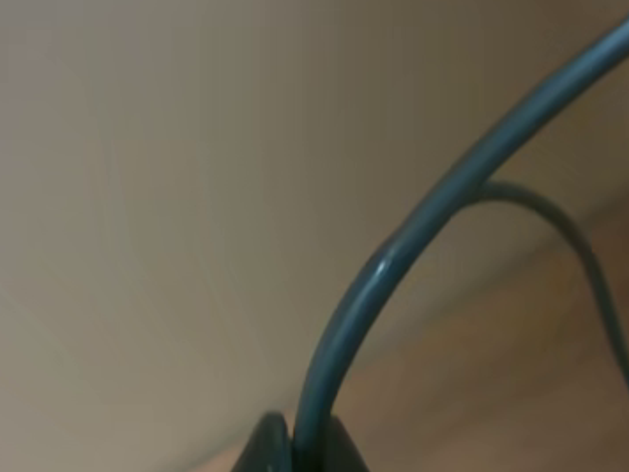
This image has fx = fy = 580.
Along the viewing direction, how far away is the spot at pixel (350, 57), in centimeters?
roughly 47.4 centimeters
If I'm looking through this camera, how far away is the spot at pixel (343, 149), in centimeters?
roughly 50.9 centimeters
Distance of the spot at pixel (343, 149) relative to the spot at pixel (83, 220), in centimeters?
roughly 23.0 centimeters
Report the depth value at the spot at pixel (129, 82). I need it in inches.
roughly 17.1 inches
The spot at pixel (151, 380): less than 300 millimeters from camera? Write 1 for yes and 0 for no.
0
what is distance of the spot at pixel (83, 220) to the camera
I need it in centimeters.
roughly 47.4 centimeters
